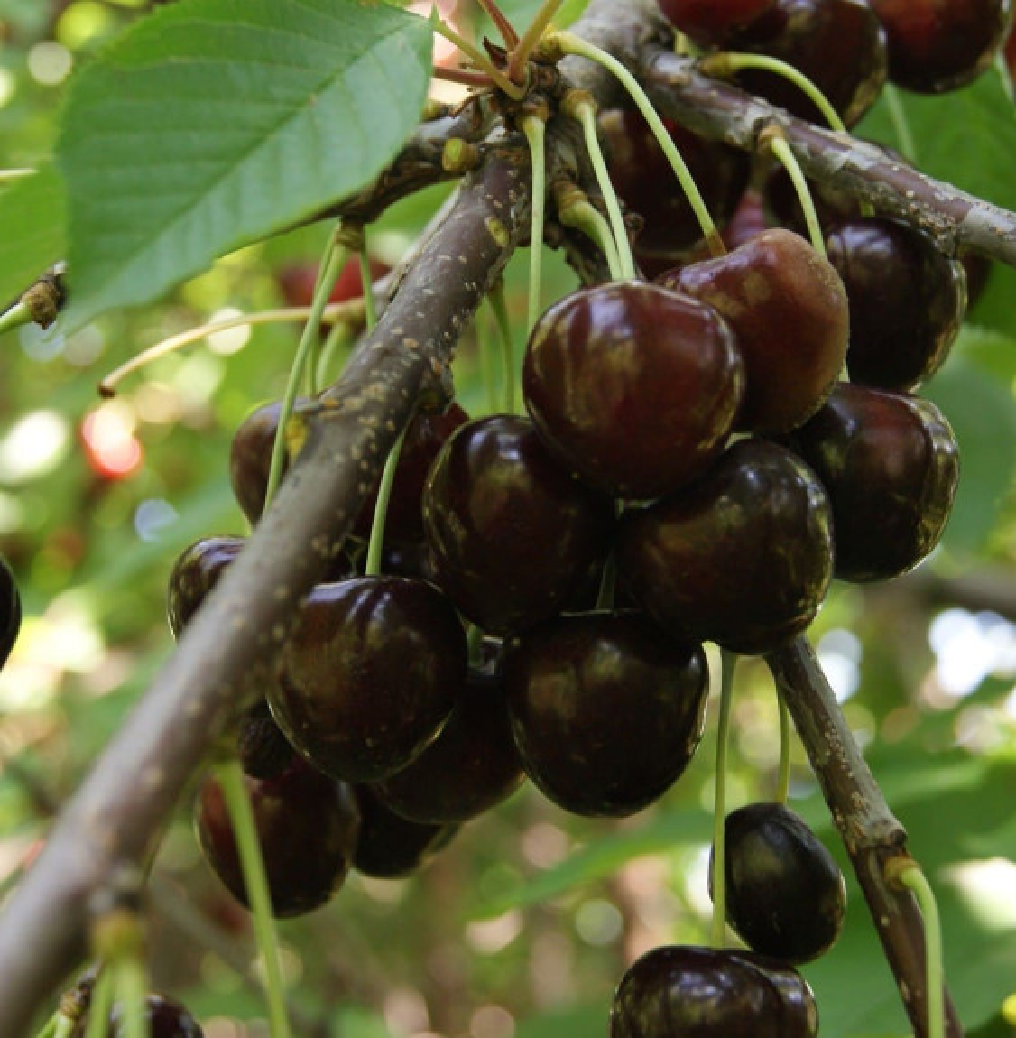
- Estimate the camera's range to the cherry near (632, 387). Round it.
- 0.22 m
- 0.01 m of clearance, enough for the cherry near (632, 387)?
- nope
- How far is the cherry stem near (722, 800) from where the picture was taken? Round it.
- 0.25 m
- Say how far the cherry near (632, 387) is from the cherry stem near (722, 800). Round it.
- 0.06 m
